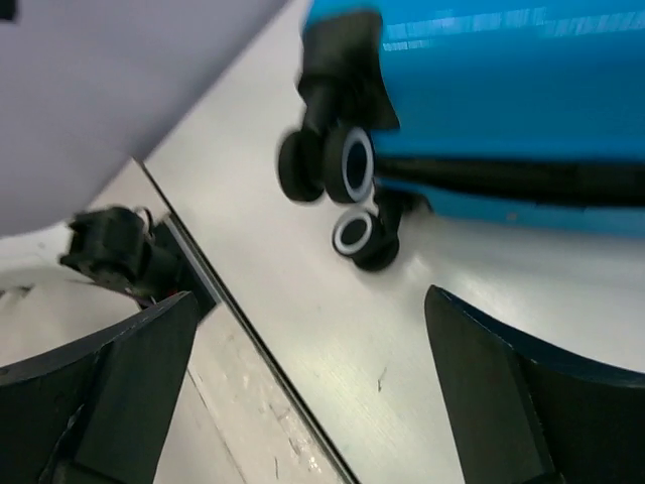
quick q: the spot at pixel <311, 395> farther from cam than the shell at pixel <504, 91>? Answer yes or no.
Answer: yes
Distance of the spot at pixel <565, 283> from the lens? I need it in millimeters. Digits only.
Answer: 343
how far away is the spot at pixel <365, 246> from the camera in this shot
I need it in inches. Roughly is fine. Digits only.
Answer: 15
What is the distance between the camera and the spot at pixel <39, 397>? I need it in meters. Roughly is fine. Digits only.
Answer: 0.07
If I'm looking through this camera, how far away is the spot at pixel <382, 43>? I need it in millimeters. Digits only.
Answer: 246
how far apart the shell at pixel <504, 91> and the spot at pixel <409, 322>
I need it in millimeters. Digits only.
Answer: 233
